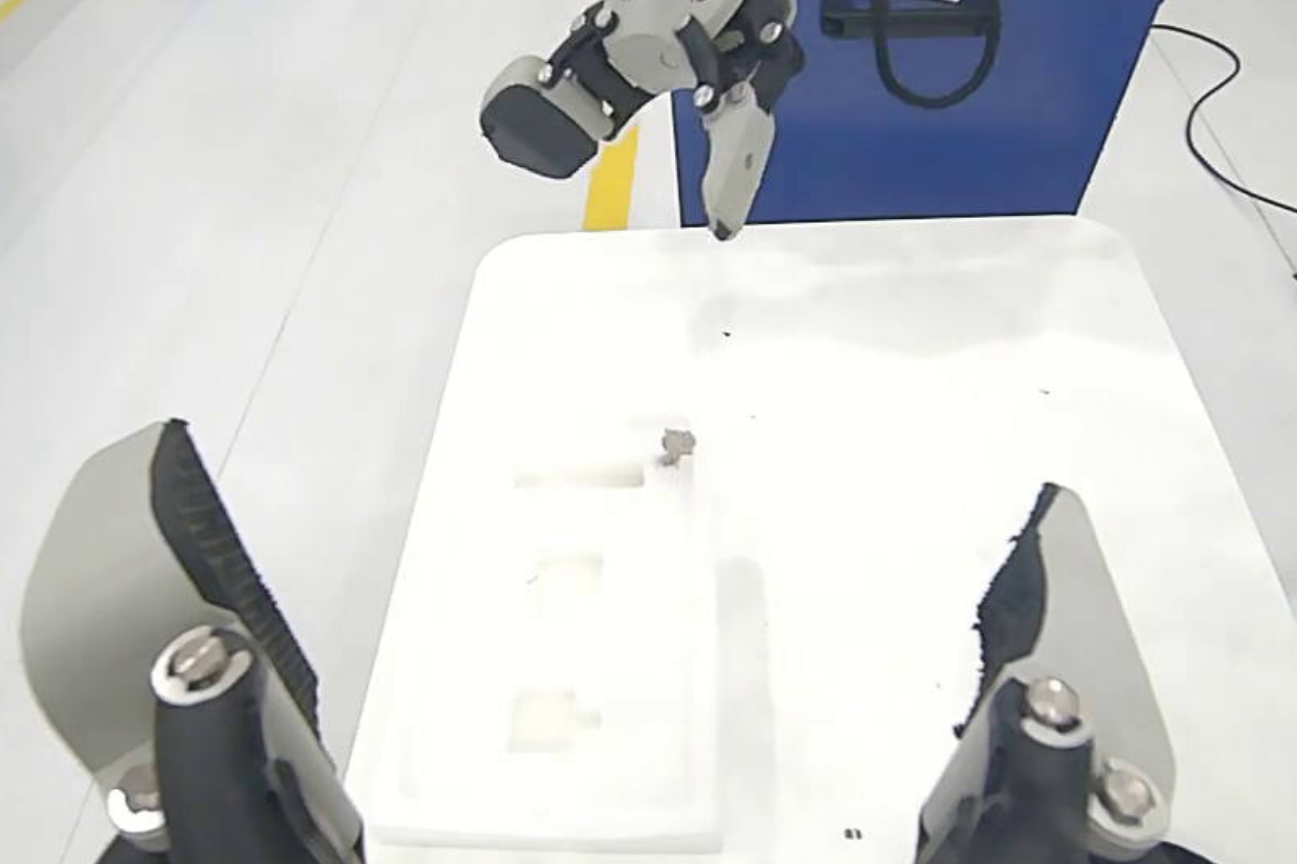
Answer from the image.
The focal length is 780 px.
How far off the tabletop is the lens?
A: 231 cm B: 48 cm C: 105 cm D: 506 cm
B: 48 cm

